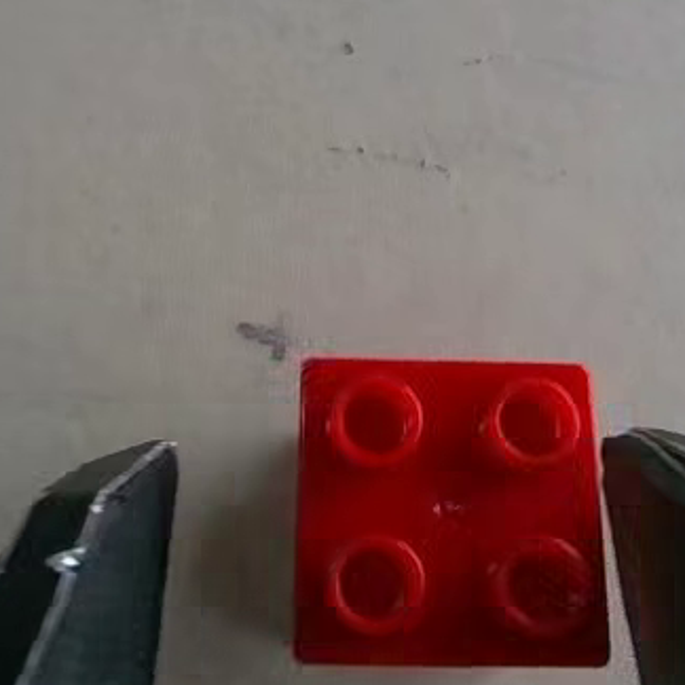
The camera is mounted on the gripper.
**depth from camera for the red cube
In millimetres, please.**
96 mm

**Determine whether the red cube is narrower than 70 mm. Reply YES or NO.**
YES

